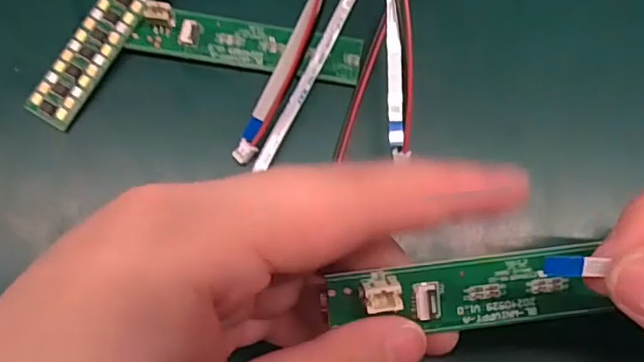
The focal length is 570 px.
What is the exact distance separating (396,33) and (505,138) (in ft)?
0.192

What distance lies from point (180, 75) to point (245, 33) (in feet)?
0.089

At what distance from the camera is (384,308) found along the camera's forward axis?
0.421 ft

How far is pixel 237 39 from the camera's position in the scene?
20.2cm

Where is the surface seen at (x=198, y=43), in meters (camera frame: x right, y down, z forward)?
(-0.043, -0.048, 0.201)

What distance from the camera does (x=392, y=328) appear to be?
0.127 metres

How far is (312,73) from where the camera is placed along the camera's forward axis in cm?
19.5

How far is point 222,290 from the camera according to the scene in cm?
9.7

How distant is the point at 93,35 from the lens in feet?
0.652

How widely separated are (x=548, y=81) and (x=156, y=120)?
0.467ft

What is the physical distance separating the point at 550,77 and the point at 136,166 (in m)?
0.152

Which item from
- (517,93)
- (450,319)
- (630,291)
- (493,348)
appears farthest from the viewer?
(517,93)

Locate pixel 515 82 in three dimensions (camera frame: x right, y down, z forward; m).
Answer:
(0.072, -0.036, 0.212)

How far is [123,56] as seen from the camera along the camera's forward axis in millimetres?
200

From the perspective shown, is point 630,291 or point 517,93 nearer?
point 630,291

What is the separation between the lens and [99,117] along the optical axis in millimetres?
199

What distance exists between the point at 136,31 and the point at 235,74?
3.7 cm

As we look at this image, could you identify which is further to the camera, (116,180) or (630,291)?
(116,180)

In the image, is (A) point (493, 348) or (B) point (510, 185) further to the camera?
(A) point (493, 348)

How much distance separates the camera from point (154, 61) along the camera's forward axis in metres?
0.201

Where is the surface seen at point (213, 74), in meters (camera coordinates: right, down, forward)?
(-0.038, -0.037, 0.201)

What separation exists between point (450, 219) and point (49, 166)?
0.141 m

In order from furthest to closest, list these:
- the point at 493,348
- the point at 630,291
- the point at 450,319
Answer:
1. the point at 493,348
2. the point at 450,319
3. the point at 630,291
